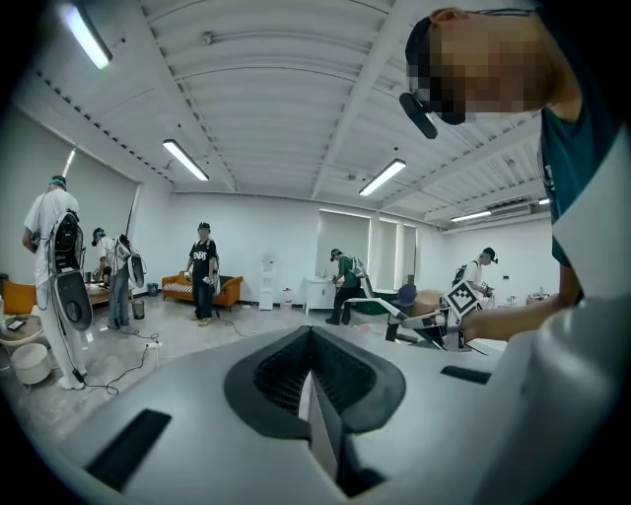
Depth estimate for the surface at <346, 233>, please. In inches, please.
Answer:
153.5 inches.
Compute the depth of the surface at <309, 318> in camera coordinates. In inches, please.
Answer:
About 113.3 inches from the camera.
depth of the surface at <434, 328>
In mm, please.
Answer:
Somewhere near 288 millimetres.
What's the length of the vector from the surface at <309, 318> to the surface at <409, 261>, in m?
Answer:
Close to 3.636 metres.
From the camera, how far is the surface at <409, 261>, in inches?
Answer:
Roughly 169.7 inches.
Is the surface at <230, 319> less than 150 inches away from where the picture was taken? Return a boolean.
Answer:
True
